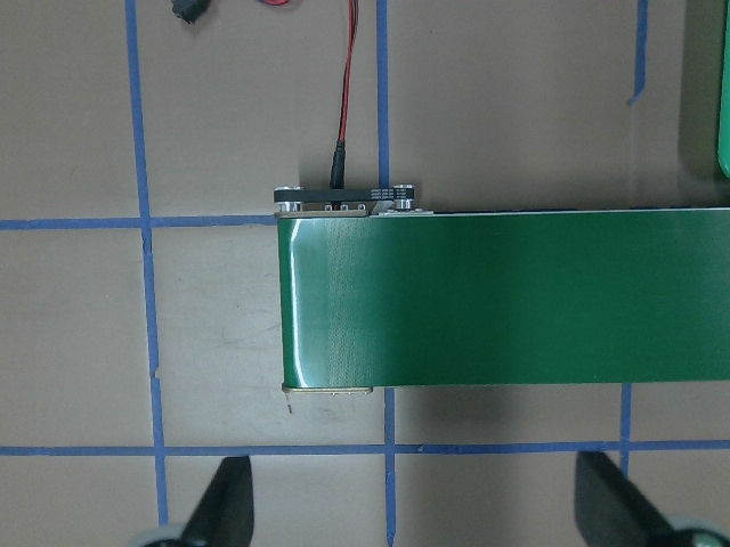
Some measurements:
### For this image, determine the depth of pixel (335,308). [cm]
Around 45.8cm.

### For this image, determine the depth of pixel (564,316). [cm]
Around 45.4cm.

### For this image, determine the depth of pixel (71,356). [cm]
Around 54.3cm.

